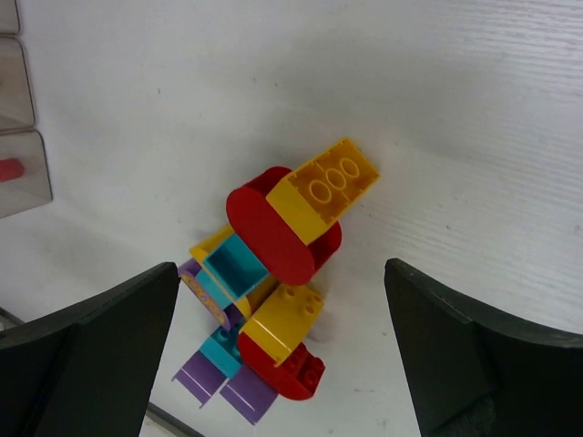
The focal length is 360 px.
**State whether the purple brick near (x=250, y=395) appears left or right of the gripper.**
Left, judging by the image.

**Determine whether the gripper is lined up with the yellow brick near (x=282, y=322) to a tolerance of 5 cm.**
No.

**Current distance from fingertips to the small red lego near (x=294, y=380)?**
Looks like 11.9 cm.

